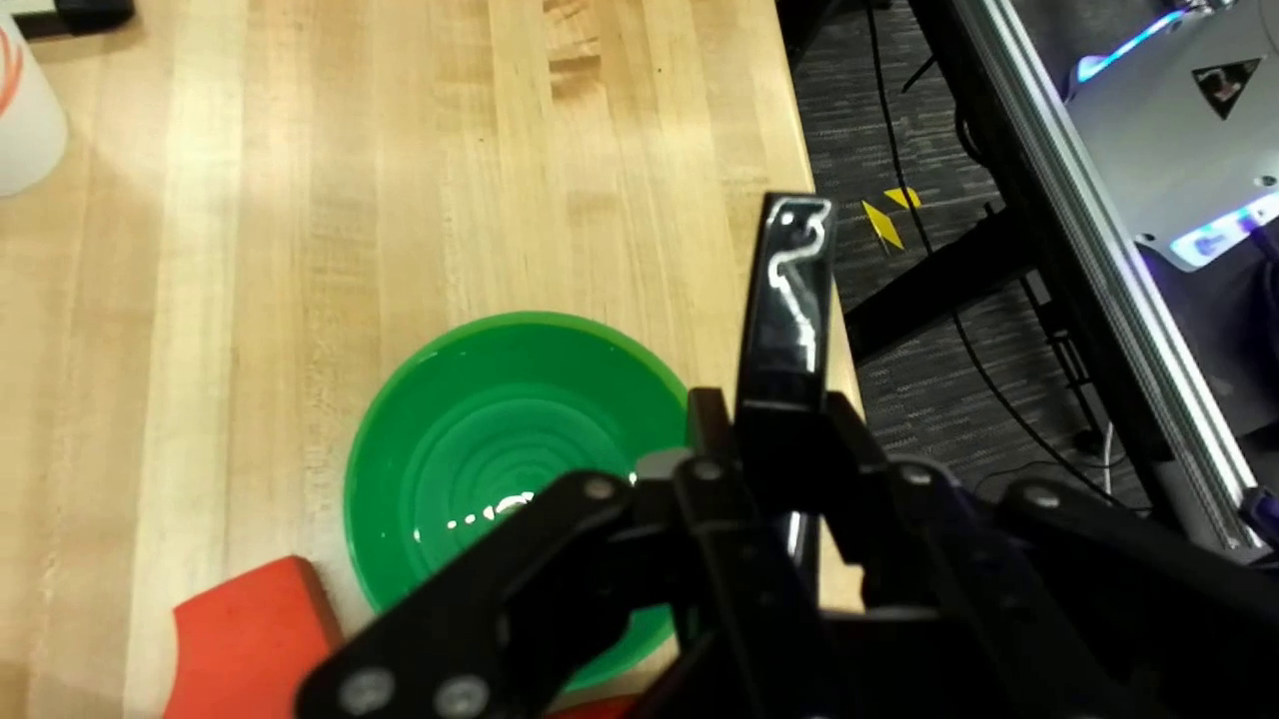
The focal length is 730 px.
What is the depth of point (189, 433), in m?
0.266
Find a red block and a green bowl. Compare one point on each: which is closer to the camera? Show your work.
Red block: at (251, 640), depth: about 21.6 cm
Green bowl: at (520, 389), depth: about 28.0 cm
Compare the depths: 21.6 < 28.0
Closer: red block
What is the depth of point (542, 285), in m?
0.317
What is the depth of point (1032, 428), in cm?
152.4
